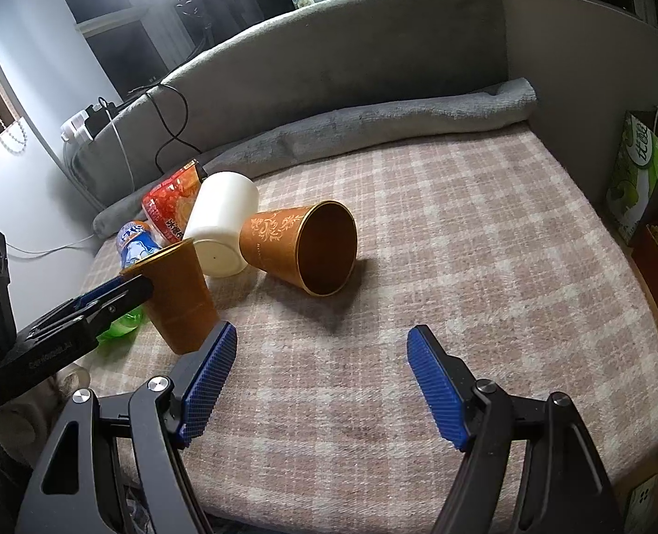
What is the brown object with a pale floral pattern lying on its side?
It is a cup.
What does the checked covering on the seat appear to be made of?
Woven fabric
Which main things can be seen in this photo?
Cups, a red packet, a bottle, cables, a sofa, gripper jaws
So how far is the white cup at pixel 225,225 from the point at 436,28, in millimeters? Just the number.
338
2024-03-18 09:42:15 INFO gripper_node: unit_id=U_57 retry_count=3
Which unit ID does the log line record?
The log line records the unit ID U_57.
